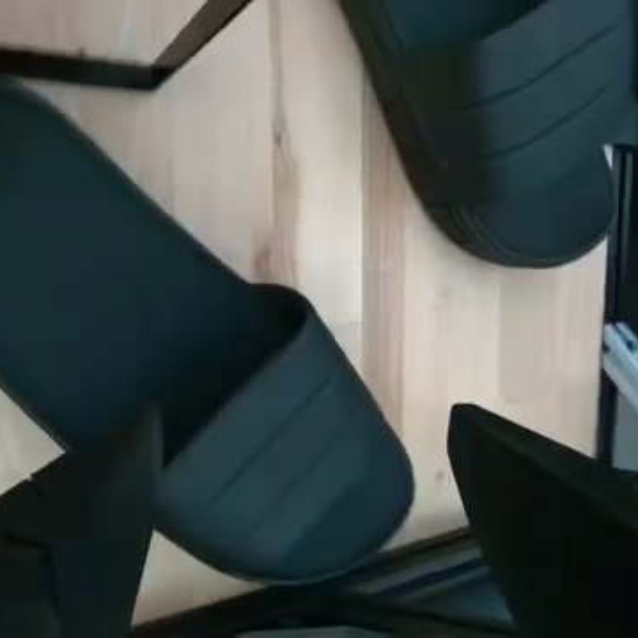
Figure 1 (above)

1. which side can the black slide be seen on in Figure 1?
left
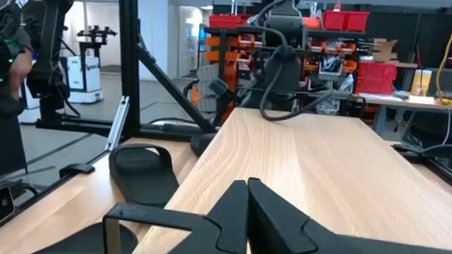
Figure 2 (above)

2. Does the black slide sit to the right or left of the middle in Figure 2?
left
